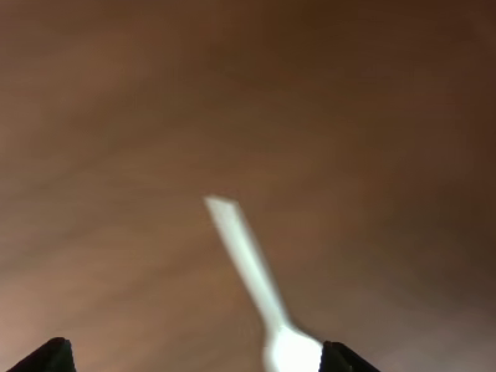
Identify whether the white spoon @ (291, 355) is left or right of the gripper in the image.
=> Right
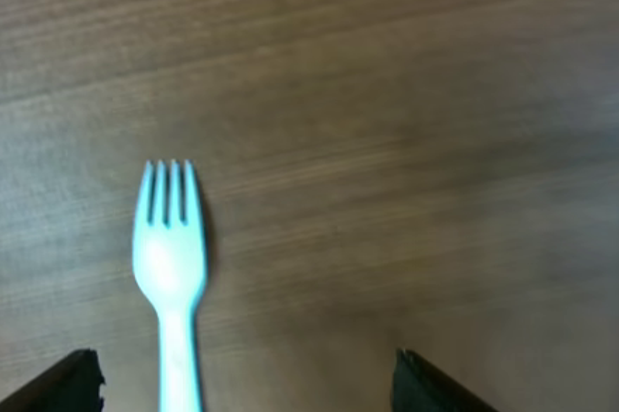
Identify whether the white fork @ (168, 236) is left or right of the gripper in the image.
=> Left
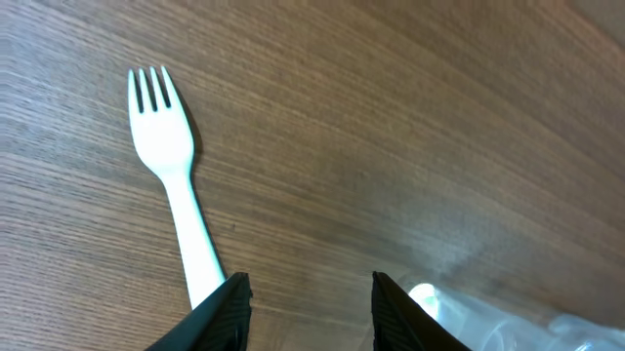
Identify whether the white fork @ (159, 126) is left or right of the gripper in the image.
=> Left
